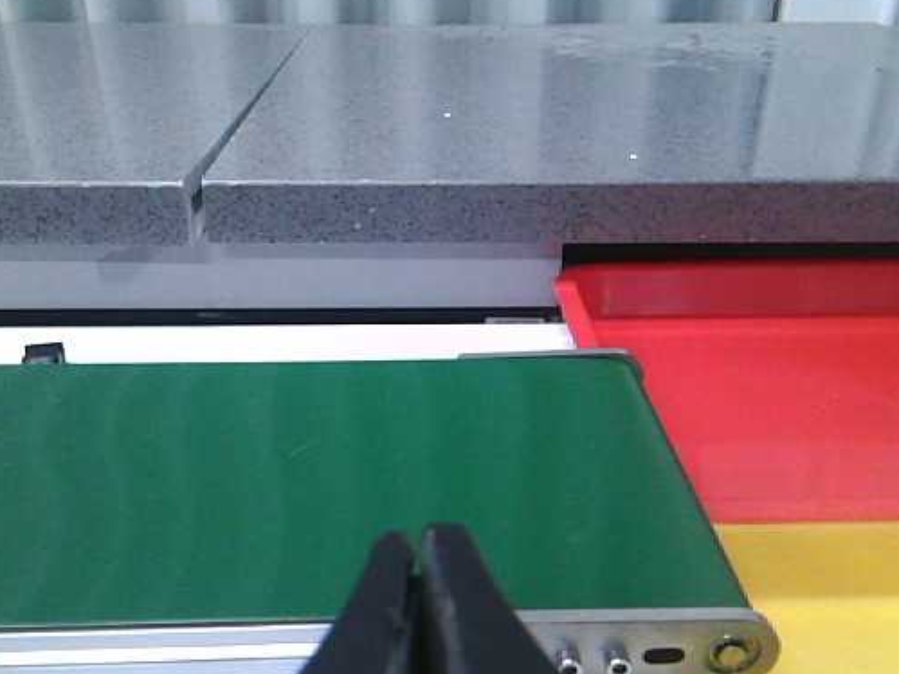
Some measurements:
* **axial distance tip to the red tray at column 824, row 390:** 14.0in
* **gripper lateral delta to the red tray:** right: 8.6in
* **the green conveyor belt horizontal side vs hand:** left
* **the green conveyor belt forward distance from tips along the approach axis:** 6.6in
